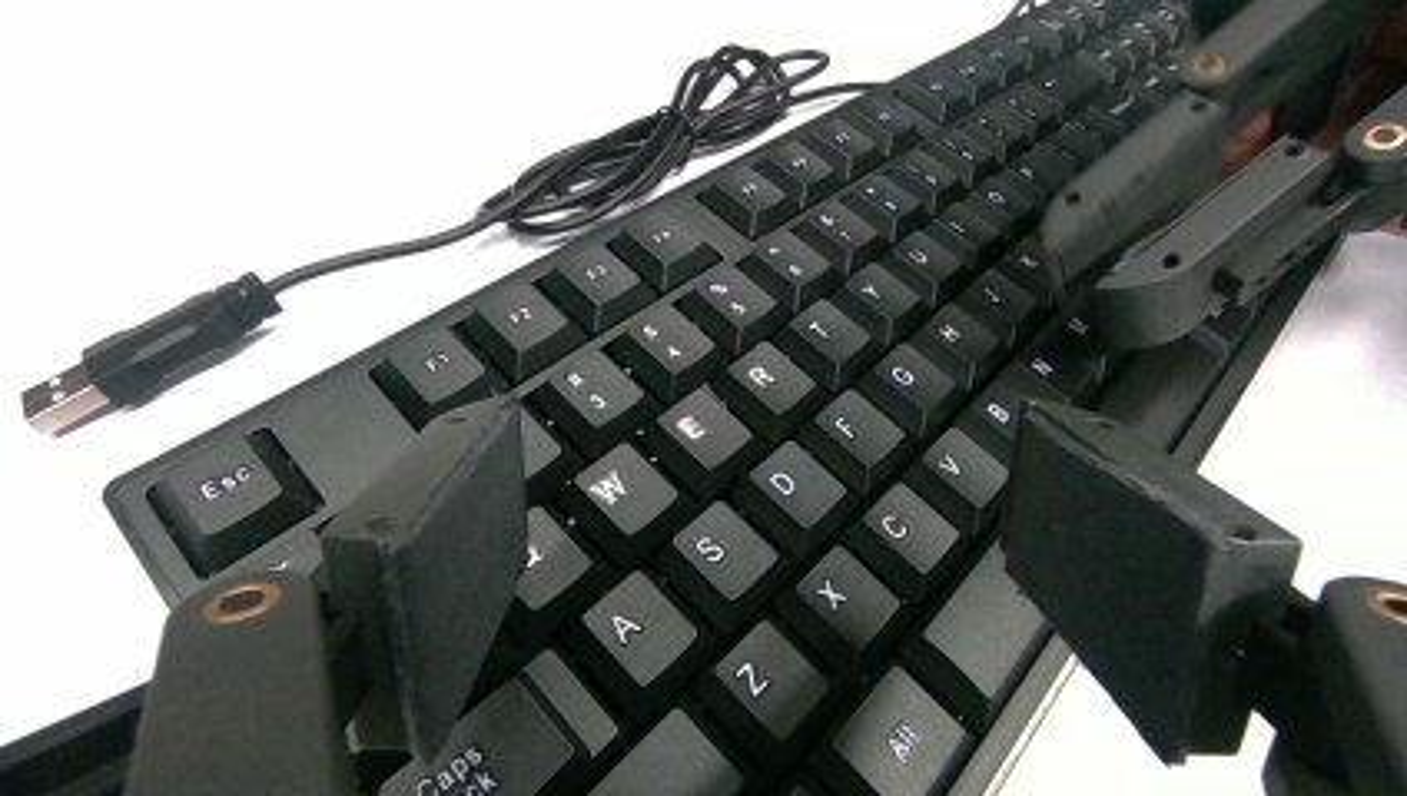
What does the USB plug located at (134, 363) measure across? Measure in mm. Digits only.
12

distance from the USB plug located at (134, 363) to the black keyboard located at (774, 353)? Measure in mm. Digits only.
123

What is the distance between the camera and the black keyboard located at (774, 353)? Measure in mm. Digits only.
146

What is the depth value of the USB plug located at (134, 363)? Measure in mm. Digits only.
136

